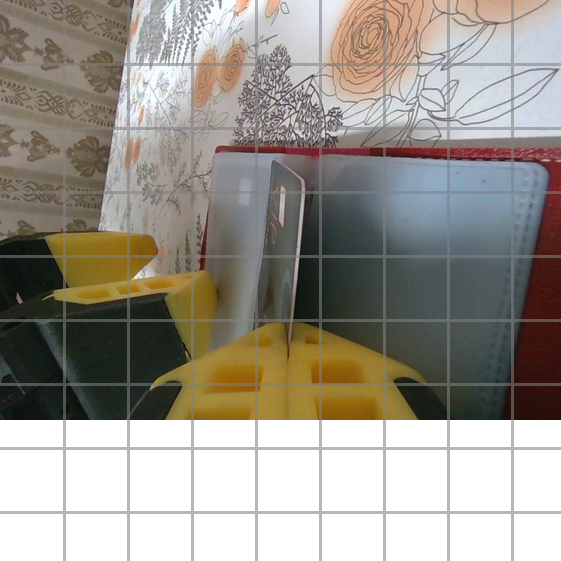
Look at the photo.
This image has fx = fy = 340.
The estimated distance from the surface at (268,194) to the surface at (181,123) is 163 mm.
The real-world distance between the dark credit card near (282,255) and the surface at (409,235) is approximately 33 mm.
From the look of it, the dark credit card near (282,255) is 93 mm from the camera.
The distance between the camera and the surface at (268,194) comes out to 120 mm.
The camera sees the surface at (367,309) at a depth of 90 mm.
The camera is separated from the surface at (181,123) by 254 mm.
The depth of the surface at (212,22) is 227 mm.
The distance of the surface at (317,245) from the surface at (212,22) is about 191 mm.
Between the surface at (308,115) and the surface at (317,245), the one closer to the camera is the surface at (317,245).
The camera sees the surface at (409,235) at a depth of 80 mm.
